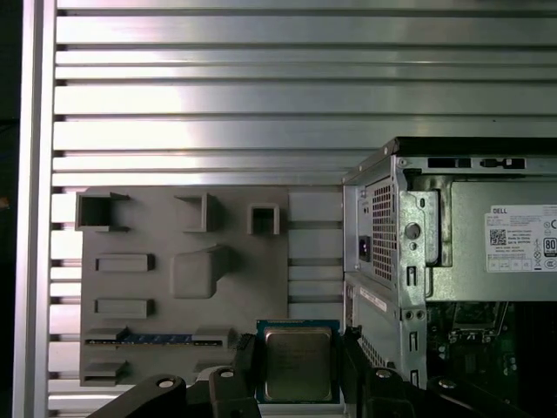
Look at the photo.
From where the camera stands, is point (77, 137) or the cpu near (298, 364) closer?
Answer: cpu near (298, 364)
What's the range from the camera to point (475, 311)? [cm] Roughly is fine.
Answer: 35
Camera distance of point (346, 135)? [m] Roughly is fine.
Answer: 0.38
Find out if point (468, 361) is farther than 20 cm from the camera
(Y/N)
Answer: Y
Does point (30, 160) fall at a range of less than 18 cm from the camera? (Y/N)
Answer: N
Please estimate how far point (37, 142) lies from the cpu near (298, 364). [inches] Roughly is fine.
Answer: 15
